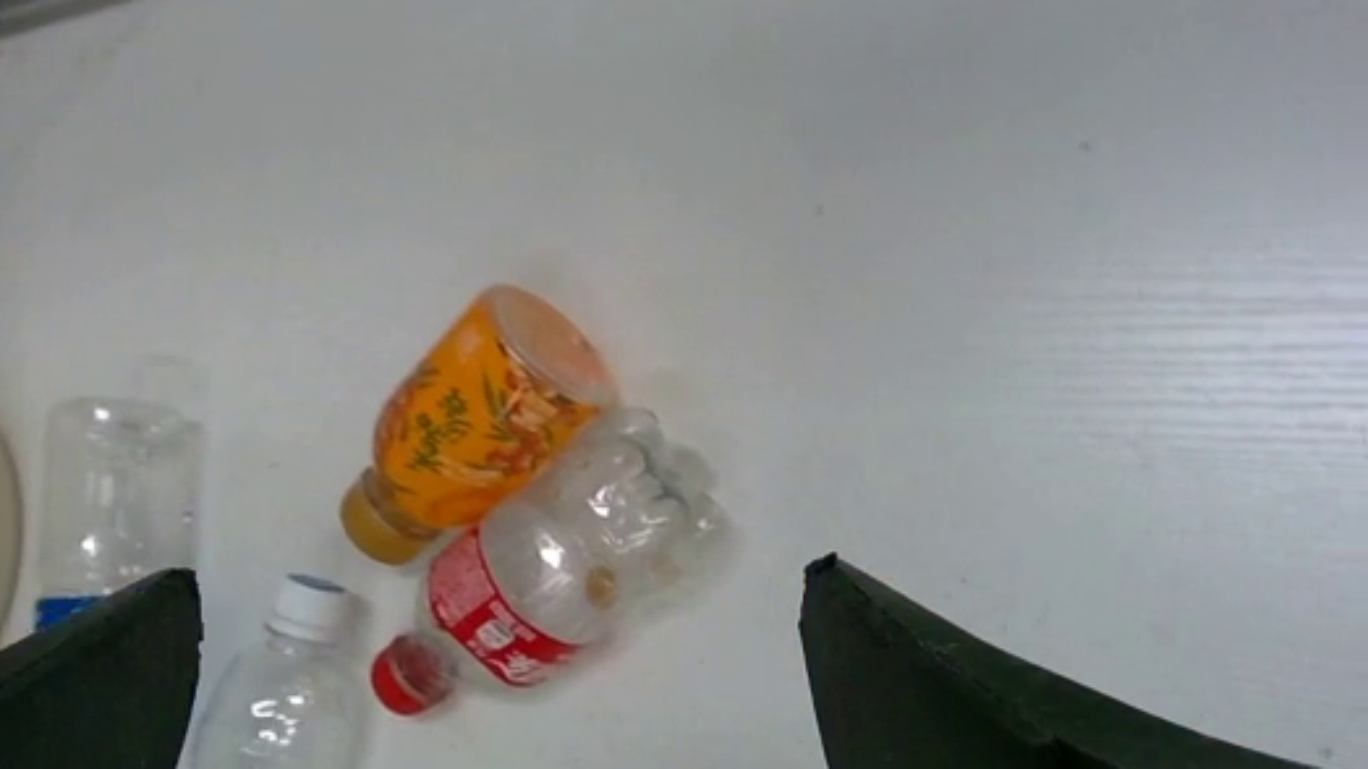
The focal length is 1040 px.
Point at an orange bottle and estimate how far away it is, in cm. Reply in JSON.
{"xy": [506, 391], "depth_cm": 35.8}
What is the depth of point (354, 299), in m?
0.485
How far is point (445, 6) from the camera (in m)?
0.481
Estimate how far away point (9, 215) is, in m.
0.661
